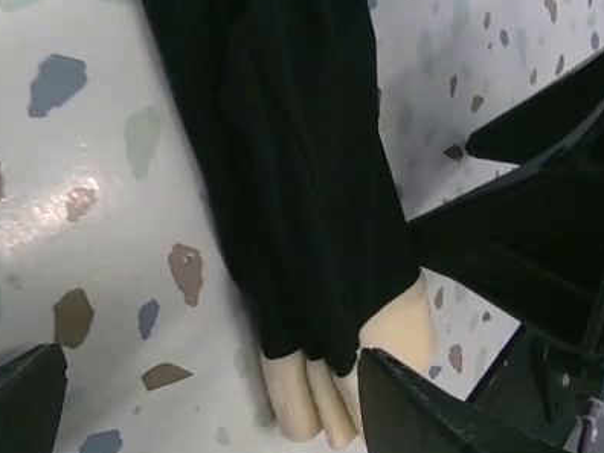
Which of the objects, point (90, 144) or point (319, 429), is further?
point (319, 429)

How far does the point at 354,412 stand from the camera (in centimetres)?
20.5

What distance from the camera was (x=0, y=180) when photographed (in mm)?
136

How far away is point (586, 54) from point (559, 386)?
8.61 inches

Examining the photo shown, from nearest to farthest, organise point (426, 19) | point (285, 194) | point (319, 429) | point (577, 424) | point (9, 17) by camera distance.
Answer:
point (9, 17), point (285, 194), point (319, 429), point (426, 19), point (577, 424)

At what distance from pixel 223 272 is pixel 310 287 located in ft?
0.09

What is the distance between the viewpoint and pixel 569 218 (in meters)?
0.19

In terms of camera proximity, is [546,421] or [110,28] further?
[546,421]

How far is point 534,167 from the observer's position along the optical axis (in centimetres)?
19.1

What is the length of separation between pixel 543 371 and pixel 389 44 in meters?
0.25

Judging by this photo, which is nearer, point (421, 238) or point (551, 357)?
point (421, 238)

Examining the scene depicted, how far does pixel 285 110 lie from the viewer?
17.8 centimetres

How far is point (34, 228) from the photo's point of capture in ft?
0.47

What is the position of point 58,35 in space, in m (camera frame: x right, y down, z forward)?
(-0.060, -0.047, 0.144)

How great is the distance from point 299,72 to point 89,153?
0.233 feet

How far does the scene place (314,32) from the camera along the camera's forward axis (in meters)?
0.19

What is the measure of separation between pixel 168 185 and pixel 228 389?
0.07 m

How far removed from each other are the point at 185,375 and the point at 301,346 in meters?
0.04

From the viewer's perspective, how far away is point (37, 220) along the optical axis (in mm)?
144

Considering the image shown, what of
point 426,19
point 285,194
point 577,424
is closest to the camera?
point 285,194

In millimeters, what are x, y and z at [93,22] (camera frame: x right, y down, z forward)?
(-54, -52, 151)

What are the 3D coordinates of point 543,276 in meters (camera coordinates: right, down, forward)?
(0.080, 0.017, 0.207)

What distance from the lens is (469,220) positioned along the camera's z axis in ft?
0.71
